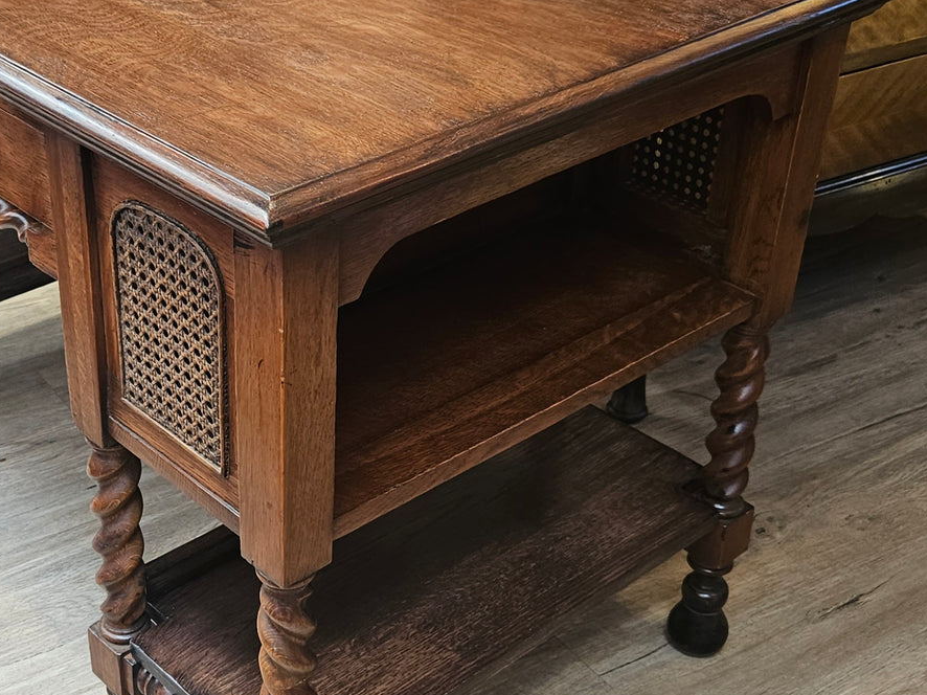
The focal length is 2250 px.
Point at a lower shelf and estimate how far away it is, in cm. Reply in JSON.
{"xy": [428, 581], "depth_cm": 225.9}
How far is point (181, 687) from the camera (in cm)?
215.5
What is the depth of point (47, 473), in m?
2.820
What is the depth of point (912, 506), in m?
2.700
